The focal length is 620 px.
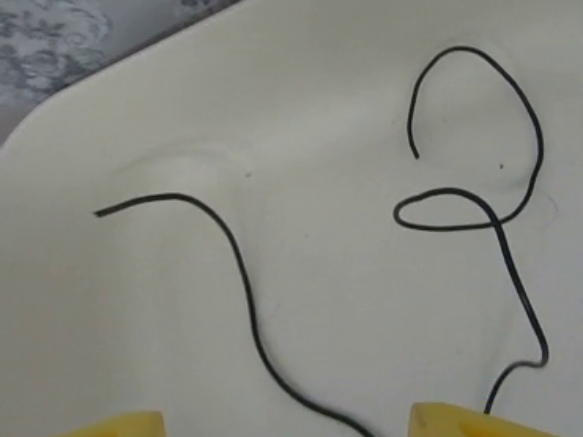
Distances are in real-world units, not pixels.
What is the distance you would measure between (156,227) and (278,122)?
6.8 cm

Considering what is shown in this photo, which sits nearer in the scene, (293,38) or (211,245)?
(293,38)

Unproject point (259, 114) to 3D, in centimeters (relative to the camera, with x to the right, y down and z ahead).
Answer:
(-1.2, -4.0, 23.4)

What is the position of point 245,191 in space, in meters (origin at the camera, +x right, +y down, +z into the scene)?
(-0.019, -0.011, 0.253)

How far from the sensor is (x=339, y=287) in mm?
237

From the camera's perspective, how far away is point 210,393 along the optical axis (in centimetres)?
24.9

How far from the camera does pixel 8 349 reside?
21.4 centimetres

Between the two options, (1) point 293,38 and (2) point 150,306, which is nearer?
(1) point 293,38

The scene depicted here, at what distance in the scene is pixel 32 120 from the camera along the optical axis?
8.51 inches

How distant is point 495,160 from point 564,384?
0.079 meters

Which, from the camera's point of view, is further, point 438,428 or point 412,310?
point 412,310

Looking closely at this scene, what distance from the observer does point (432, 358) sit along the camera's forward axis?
219 millimetres

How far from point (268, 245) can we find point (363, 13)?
0.099 m

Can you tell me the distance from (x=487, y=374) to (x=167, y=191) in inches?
5.50

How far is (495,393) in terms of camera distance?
0.208m

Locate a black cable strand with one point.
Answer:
(249, 298)

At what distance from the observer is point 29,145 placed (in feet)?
0.718

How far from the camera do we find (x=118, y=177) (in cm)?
24.0
